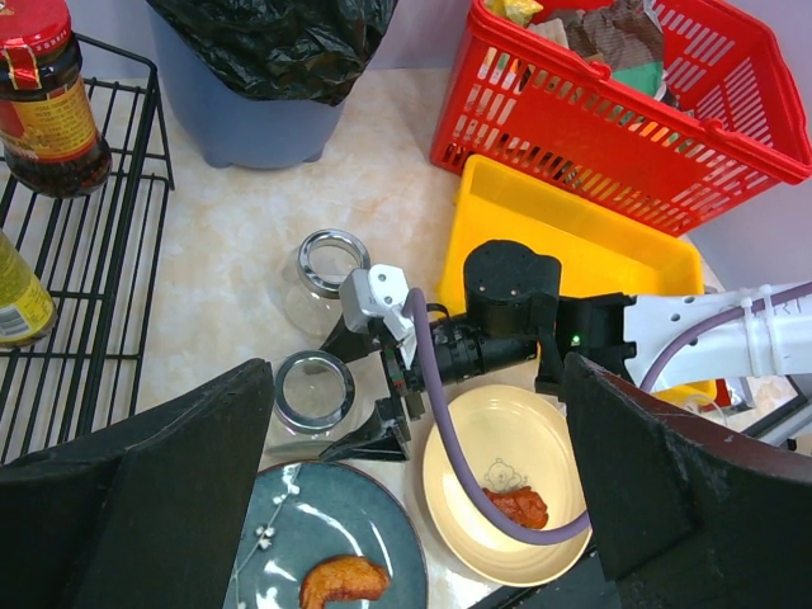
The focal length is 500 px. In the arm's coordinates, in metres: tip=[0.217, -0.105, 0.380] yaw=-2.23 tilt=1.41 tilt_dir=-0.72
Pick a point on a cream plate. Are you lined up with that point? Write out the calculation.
Cream plate: at (514, 437)
Where the gripper would land, going straight down: (295, 516)
Gap right in the picture: about 0.231 m
Gap up in the picture: about 0.092 m
Picture right, in the arm's axes = (cos(yaw), sin(yaw)) = (cos(-2.23), sin(-2.23)) = (-0.612, -0.790)
Picture up, in the arm's axes = (-sin(yaw), cos(yaw)) = (0.790, -0.612)
Move = gap right * picture right + gap up * picture up = 0.231 * (-0.612, -0.790) + 0.092 * (0.790, -0.612) = (-0.069, -0.239) m
Goal = tip + move = (0.217, -0.105) + (-0.069, -0.239) = (0.148, -0.344) m
Distance to move = sqrt((-0.069)^2 + (-0.239)^2) = 0.249 m
Lined up (within 0.02 m)? 0.249 >= 0.02, so no
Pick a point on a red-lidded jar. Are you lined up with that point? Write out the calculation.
Red-lidded jar: at (57, 152)
Where the gripper would land, going straight down: (295, 516)
Gap right in the picture: about -0.201 m
Gap up in the picture: about 0.194 m
Picture right, in the arm's axes = (cos(yaw), sin(yaw)) = (cos(-2.23), sin(-2.23)) = (-0.612, -0.790)
Picture up, in the arm's axes = (-sin(yaw), cos(yaw)) = (0.790, -0.612)
Move = gap right * picture right + gap up * picture up = -0.201 * (-0.612, -0.790) + 0.194 * (0.790, -0.612) = (0.276, 0.040) m
Goal = tip + move = (0.217, -0.105) + (0.276, 0.040) = (0.493, -0.065) m
Distance to move = sqrt(0.276^2 + 0.040^2) = 0.279 m
Lined up (within 0.02 m)? 0.279 >= 0.02, so no
